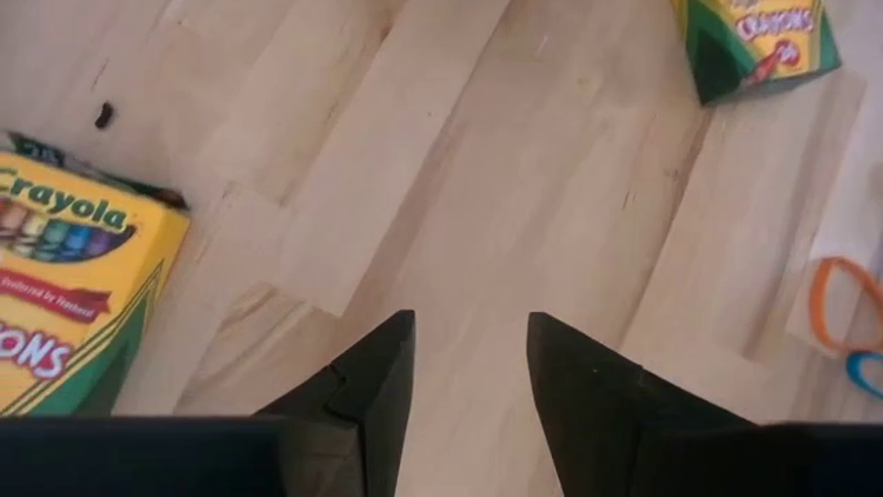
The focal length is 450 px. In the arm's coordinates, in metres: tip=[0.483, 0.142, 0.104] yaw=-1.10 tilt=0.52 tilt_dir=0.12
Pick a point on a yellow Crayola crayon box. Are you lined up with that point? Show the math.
Yellow Crayola crayon box: pixel (93, 225)
Going straight down, the gripper lands at: (416, 317)
Gap right in the image: about -0.129 m
Gap up in the image: about 0.034 m
Image right, in the arm's axes = (cos(yaw), sin(yaw)) = (cos(-1.10), sin(-1.10)) = (0.454, -0.891)
Image up, in the arm's axes = (-sin(yaw), cos(yaw)) = (0.891, 0.454)
Move = gap right * image right + gap up * image up = -0.129 * (0.454, -0.891) + 0.034 * (0.891, 0.454) = (-0.028, 0.130) m
New position = tip + move = (0.483, 0.142) + (-0.028, 0.130) = (0.455, 0.272) m
Distance to move = sqrt((-0.028)^2 + 0.130^2) = 0.133 m
Lined up (within 0.02 m)? 0.133 >= 0.02, so no
